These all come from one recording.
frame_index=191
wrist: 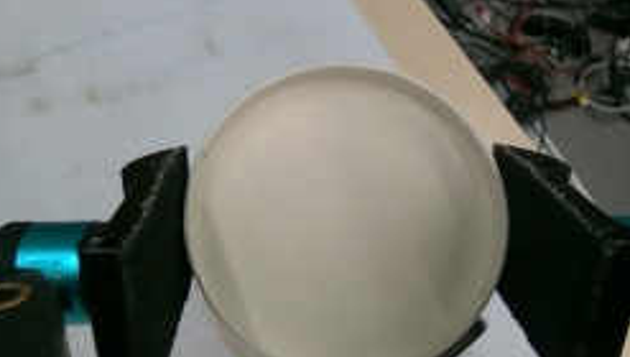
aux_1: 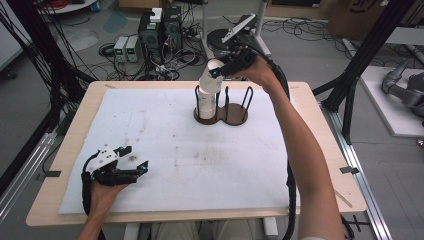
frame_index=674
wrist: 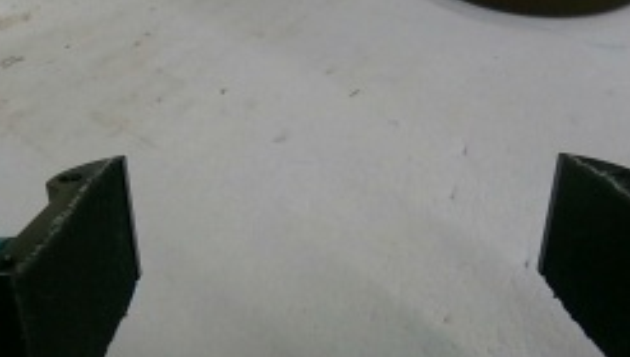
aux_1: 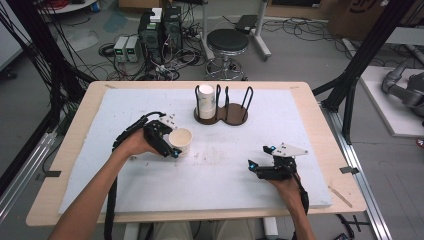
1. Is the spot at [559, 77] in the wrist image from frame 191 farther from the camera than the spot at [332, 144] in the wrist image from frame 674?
yes
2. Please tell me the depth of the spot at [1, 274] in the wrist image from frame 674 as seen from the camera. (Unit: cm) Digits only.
6.5
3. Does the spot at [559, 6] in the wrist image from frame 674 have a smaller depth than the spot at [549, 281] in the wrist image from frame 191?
no
